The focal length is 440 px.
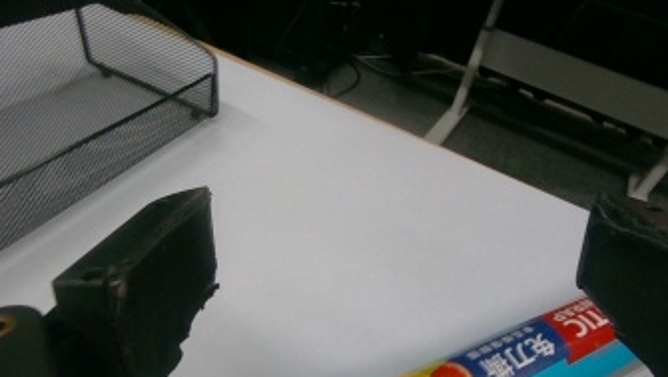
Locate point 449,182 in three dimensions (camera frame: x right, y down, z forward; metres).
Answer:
(0.120, -0.006, 0.444)

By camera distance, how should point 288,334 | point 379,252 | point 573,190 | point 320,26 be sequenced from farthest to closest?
point 320,26, point 573,190, point 379,252, point 288,334

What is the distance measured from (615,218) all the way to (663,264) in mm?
12

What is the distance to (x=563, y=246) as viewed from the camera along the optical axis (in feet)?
1.310

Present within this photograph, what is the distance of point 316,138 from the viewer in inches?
18.20

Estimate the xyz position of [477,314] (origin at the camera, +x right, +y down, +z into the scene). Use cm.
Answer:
(11.0, 9.6, 32.5)

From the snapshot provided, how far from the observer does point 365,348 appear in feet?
0.951

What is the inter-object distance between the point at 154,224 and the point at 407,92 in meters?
2.109

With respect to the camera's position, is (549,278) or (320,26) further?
(320,26)

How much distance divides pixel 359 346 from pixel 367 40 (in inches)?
86.33

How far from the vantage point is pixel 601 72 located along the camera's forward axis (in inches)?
64.85

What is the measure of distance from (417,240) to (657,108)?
172.1 centimetres

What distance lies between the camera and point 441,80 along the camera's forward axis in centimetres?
225.3

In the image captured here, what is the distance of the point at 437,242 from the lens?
0.376 m

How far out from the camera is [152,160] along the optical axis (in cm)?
39.4

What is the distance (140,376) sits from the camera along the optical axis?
0.067 meters

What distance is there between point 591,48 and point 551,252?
1642 millimetres

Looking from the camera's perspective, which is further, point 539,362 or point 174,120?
point 174,120

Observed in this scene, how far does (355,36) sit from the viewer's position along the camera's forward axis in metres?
2.195

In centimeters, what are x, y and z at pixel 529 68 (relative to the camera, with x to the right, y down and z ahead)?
(82.3, -50.3, 178.5)

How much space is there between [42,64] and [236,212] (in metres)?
0.271

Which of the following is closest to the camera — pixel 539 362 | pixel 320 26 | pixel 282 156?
pixel 539 362

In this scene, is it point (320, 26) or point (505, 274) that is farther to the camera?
point (320, 26)
